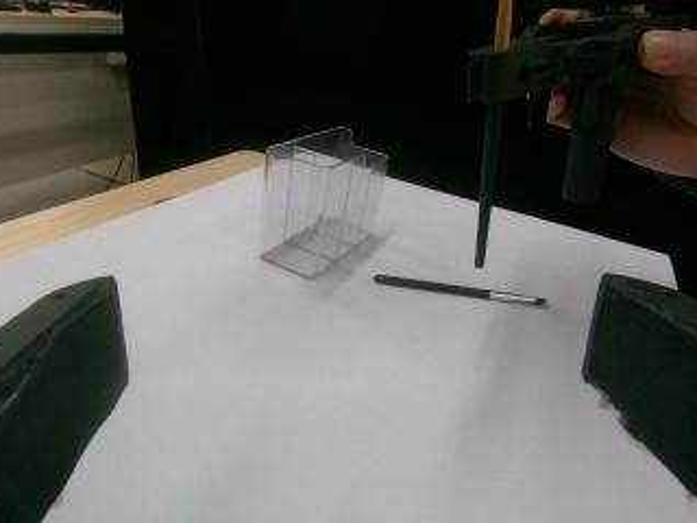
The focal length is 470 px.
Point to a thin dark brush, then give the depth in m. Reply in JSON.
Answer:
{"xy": [460, 290], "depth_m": 0.422}

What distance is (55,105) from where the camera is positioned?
56.01 inches

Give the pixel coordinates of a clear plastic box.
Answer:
(321,201)

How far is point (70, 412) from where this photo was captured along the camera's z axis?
0.066 meters

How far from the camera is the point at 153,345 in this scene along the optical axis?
0.300 m

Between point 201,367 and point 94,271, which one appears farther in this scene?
point 94,271

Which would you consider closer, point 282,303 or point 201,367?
point 201,367

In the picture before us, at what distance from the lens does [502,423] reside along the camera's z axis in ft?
0.968

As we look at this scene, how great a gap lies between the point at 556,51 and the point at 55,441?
0.883ft

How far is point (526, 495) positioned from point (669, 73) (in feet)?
0.764

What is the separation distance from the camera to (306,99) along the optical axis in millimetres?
1190

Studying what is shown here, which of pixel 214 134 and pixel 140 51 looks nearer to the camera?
pixel 140 51

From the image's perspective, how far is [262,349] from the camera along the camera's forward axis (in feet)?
1.039

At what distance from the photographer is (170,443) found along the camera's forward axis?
0.239 metres

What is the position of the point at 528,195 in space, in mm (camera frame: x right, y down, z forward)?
(355, -132, 974)

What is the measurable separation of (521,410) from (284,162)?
242 mm

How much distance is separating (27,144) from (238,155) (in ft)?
3.534

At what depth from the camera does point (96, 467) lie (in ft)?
0.718

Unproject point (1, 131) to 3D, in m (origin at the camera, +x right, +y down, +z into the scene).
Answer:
(-1.028, -0.384, 1.306)
